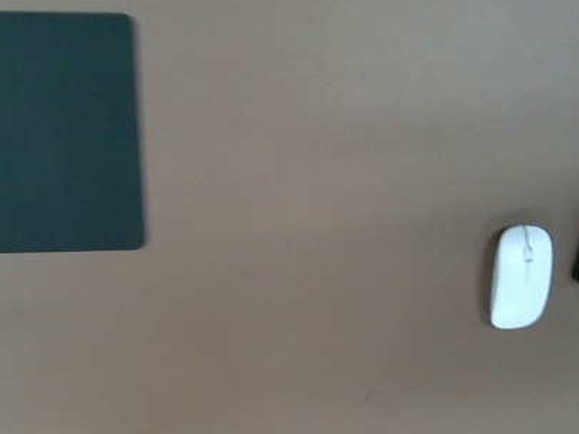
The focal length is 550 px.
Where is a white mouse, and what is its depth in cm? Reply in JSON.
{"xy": [522, 275], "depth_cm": 56.5}
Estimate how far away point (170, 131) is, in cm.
50.3
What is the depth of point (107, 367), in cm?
56.8
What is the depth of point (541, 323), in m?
0.61
